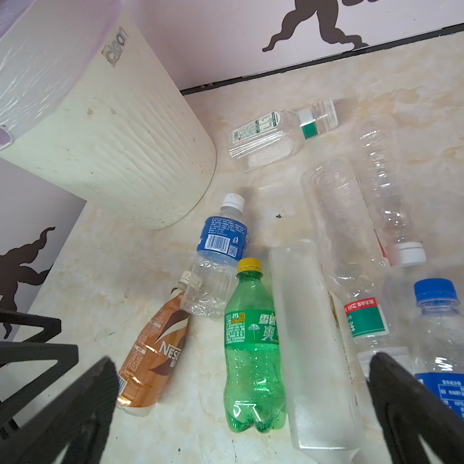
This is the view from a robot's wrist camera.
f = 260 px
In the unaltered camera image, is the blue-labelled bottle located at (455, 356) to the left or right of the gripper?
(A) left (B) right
B
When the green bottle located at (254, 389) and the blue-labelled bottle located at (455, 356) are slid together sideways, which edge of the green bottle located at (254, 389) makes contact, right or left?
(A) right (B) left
A
